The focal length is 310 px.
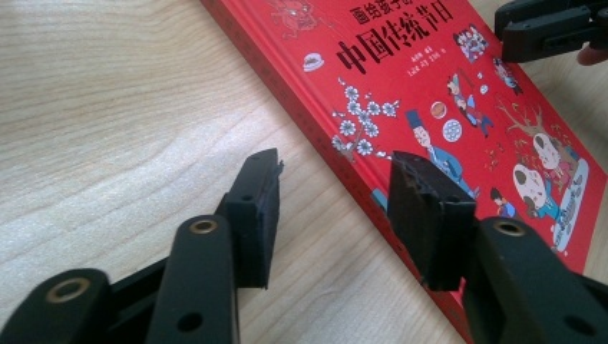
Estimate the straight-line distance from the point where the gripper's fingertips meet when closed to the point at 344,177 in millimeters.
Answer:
14

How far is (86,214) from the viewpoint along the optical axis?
0.086 m

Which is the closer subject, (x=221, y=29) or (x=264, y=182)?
(x=264, y=182)

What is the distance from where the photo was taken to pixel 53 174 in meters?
0.085

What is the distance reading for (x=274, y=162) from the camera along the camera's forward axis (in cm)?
9.0

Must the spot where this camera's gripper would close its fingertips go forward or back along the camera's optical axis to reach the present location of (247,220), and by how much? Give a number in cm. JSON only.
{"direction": "back", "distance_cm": 4.2}

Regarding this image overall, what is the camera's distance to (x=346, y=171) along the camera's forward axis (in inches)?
4.84

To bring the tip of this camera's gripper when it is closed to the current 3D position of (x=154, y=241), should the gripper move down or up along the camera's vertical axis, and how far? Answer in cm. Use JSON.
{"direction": "down", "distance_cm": 1.8}

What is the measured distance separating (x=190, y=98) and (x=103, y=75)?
0.089 ft

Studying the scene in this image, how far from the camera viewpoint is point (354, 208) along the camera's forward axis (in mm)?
126

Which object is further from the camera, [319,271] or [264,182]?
[319,271]

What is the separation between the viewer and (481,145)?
16.1 cm

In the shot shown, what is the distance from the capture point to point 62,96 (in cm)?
9.3

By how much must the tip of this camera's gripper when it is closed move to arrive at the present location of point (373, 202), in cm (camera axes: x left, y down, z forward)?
(-1.7, 1.0, 1.0)

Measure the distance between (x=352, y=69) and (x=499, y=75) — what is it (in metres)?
0.119

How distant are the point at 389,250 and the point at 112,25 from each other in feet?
0.434

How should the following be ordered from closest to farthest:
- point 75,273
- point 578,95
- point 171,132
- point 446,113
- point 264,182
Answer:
point 75,273
point 264,182
point 171,132
point 446,113
point 578,95

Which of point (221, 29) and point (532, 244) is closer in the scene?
point (532, 244)

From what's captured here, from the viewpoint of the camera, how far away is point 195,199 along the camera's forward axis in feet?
0.328

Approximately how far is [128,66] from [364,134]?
0.295 feet

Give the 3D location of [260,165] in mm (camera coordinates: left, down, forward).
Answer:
(12, -2, 86)

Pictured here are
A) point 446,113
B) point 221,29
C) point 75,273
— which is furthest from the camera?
point 446,113

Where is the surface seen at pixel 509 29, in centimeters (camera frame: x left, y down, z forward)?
(-12.3, -8.5, 18.5)

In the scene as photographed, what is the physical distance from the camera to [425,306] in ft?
0.406

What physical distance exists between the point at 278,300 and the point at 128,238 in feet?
0.161

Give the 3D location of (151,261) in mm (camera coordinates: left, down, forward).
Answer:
(44, 26, 89)

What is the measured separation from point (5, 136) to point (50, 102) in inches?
0.58
